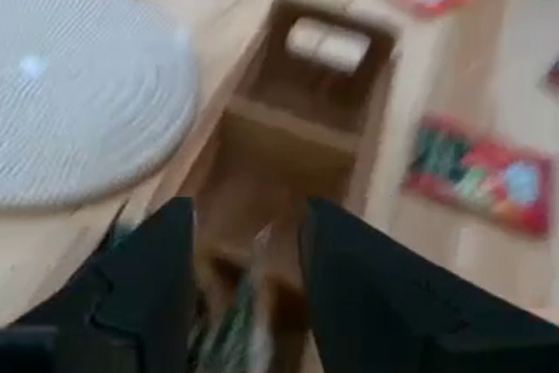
Prompt: am i left of the round white woven disc located at [18, 91]
Response: No

Prompt: Looking down the gripper's axis, how far ahead of the tips is the round white woven disc located at [18, 91]?
Response: 7.9 inches

